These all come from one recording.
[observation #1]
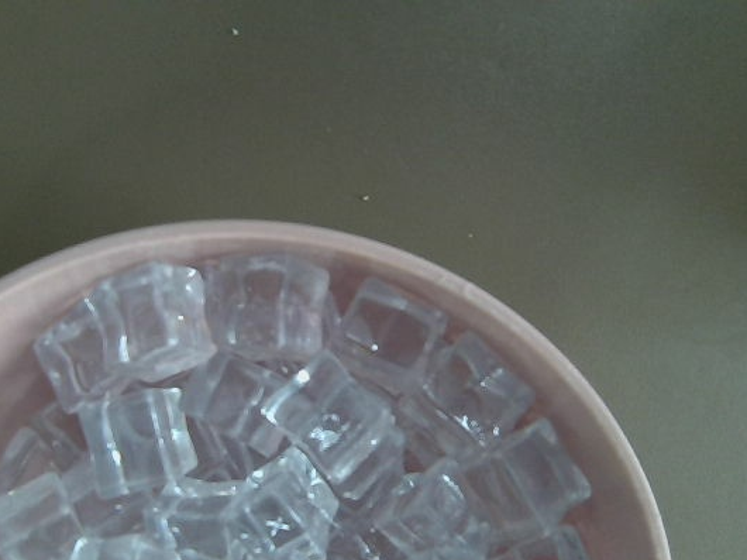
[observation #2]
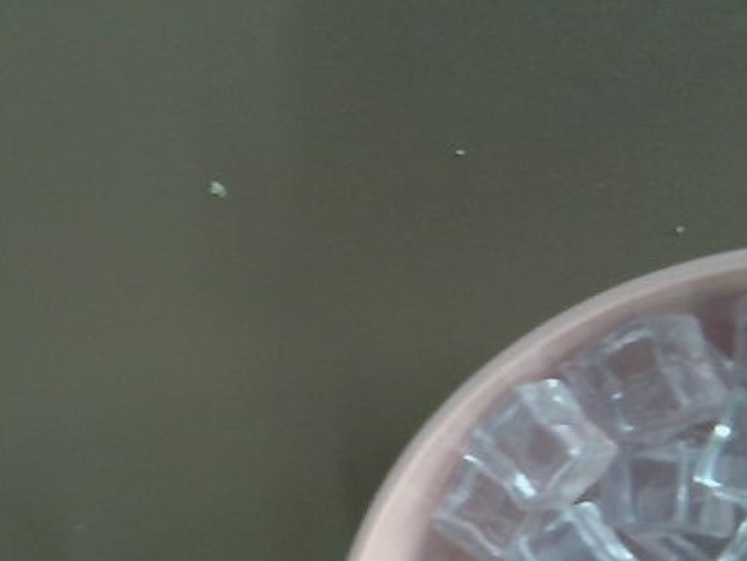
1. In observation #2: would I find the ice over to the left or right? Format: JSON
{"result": "right"}
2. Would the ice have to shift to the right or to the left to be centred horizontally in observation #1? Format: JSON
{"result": "right"}
